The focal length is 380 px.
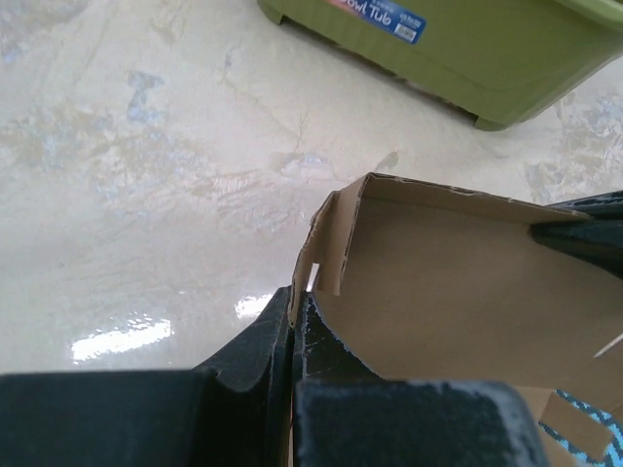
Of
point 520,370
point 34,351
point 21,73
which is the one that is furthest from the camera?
point 21,73

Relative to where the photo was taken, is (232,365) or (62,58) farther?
(62,58)

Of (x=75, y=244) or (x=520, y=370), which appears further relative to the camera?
(x=75, y=244)

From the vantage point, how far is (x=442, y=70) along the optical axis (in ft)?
1.160

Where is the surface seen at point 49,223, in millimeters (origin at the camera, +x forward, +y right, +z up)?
(293, -209, 10)

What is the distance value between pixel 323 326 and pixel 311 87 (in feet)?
1.086

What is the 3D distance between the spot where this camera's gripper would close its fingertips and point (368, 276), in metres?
0.048

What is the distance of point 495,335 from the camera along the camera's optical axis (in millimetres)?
218

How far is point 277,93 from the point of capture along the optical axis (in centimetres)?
37.4

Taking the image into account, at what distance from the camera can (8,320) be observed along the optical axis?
0.267m

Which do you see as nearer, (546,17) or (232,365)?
(232,365)

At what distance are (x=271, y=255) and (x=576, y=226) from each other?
0.225 meters

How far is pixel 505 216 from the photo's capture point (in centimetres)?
16.1

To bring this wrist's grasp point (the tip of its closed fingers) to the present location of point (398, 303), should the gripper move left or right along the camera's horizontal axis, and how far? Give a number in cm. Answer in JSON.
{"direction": "right", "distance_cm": 5.0}

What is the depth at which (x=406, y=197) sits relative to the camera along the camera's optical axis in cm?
15.1

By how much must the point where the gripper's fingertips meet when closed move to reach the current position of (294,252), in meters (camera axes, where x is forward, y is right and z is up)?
(0.178, -0.012, 0.011)

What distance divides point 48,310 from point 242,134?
0.211 meters

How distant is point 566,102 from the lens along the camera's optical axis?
454 millimetres

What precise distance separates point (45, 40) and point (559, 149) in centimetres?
53.5

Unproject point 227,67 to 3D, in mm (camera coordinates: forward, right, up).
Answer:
(372, -89, 166)

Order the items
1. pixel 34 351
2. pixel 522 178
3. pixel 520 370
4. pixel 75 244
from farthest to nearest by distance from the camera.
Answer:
pixel 522 178, pixel 75 244, pixel 34 351, pixel 520 370

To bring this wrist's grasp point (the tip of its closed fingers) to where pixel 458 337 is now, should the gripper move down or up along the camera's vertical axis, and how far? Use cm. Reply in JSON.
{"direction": "down", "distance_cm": 3.3}

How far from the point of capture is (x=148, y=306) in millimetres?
289

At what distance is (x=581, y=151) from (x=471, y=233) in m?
0.365

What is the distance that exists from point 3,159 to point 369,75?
1.125 feet

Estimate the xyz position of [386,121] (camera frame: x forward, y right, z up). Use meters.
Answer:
(0.390, 0.071, 0.119)

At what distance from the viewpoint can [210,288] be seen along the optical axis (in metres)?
0.302
